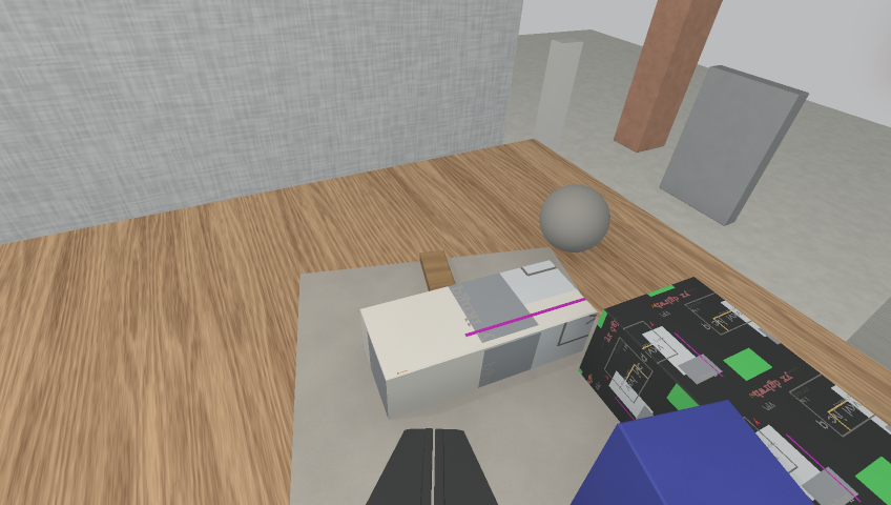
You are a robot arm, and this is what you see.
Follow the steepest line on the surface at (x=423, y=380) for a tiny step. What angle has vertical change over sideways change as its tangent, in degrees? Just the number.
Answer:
90
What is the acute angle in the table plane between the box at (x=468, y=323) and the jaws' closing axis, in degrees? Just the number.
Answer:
23
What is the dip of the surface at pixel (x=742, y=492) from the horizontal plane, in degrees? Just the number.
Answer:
0
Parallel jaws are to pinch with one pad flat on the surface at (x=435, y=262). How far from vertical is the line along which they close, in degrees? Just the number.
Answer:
0
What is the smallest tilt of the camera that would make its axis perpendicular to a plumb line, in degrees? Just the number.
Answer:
39
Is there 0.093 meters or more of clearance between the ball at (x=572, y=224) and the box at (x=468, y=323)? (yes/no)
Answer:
No
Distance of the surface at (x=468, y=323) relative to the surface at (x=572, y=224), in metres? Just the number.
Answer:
0.136
